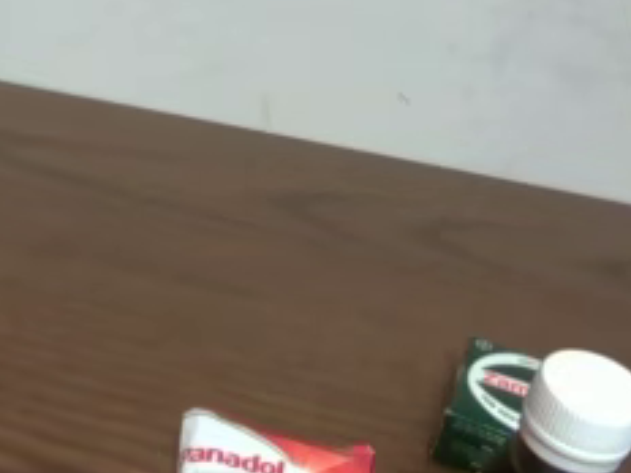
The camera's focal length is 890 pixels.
* **pixel (x=439, y=150) z distance from camera:** 62.1 cm.
* **camera depth of pixel (x=254, y=447):** 29.7 cm.
* **pixel (x=159, y=458) depth:** 33.6 cm.
* **camera proximity pixel (x=376, y=82) vs pixel (x=25, y=316):** Pixel (x=25, y=316).
* **camera proximity pixel (x=33, y=99) vs pixel (x=281, y=447):** Pixel (x=281, y=447).
